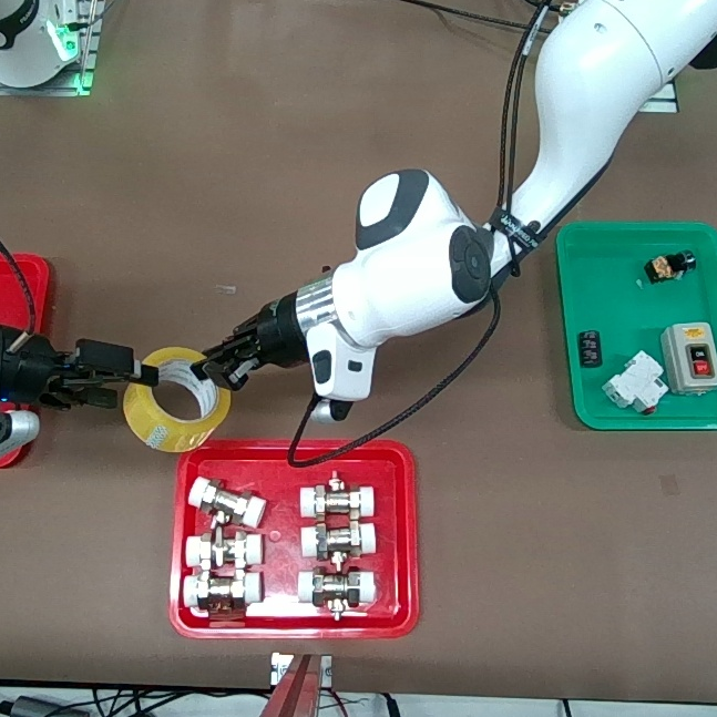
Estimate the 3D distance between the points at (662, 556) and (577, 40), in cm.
72.4
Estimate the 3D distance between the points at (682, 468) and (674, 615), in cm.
20.6
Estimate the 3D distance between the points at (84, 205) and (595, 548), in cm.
95.0
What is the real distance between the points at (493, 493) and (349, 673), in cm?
31.7
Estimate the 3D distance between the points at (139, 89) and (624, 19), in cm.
87.8
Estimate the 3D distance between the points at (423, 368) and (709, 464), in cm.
43.7
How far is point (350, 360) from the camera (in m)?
0.705
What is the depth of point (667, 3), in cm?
62.0
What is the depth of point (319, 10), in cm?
131.3
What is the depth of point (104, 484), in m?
1.048
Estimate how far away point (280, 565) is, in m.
1.009
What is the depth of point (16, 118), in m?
1.255
